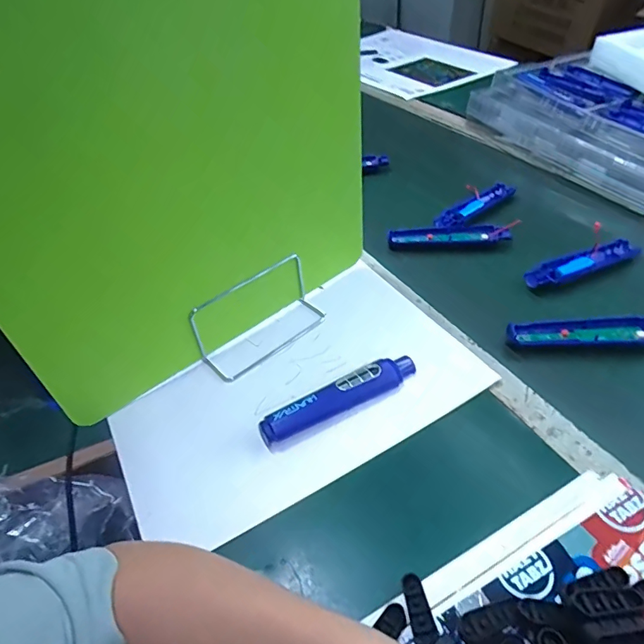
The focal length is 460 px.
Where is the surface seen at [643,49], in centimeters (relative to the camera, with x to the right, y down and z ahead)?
(61.9, -52.4, 88.6)

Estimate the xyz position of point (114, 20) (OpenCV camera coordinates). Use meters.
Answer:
(-0.097, -0.140, 0.215)

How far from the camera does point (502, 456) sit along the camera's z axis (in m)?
0.424

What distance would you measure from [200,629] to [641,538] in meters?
0.320

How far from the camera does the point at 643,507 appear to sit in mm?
358

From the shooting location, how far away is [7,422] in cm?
148.2

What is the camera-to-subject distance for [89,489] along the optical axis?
32.37 inches

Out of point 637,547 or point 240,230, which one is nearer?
point 637,547

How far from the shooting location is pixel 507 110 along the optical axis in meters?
0.866

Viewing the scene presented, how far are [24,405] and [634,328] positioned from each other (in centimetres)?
163.4

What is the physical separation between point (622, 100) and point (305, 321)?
71.3cm

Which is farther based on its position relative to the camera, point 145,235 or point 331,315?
point 331,315

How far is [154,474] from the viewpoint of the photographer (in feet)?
1.403

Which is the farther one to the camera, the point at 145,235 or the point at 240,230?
the point at 240,230

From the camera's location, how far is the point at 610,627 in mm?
293

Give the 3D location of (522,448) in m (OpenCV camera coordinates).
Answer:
(0.186, 0.118, 0.427)

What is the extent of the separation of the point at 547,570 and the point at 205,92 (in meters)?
0.441

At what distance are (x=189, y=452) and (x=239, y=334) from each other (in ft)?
0.515

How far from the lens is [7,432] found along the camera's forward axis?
151.5 centimetres

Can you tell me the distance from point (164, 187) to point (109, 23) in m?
0.260

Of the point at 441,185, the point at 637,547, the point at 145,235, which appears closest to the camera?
the point at 637,547

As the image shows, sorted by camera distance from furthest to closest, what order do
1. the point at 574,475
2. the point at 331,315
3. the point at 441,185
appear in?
the point at 441,185 → the point at 331,315 → the point at 574,475

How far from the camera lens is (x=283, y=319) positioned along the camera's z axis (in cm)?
57.6
